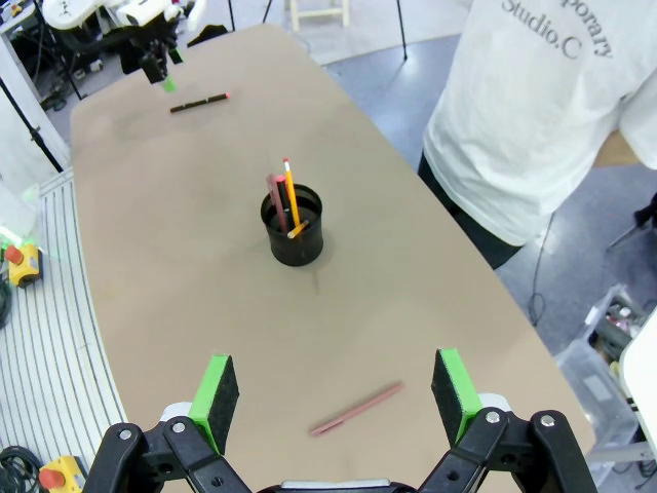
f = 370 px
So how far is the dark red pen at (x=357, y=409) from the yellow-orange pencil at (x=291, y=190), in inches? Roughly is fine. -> 12 inches
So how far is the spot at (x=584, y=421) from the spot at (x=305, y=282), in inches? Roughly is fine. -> 20 inches
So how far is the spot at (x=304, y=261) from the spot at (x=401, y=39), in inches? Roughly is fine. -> 100 inches
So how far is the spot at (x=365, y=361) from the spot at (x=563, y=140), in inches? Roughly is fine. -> 17 inches
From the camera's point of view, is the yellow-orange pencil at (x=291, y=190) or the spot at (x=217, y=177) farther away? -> The spot at (x=217, y=177)
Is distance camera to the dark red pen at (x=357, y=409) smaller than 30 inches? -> Yes
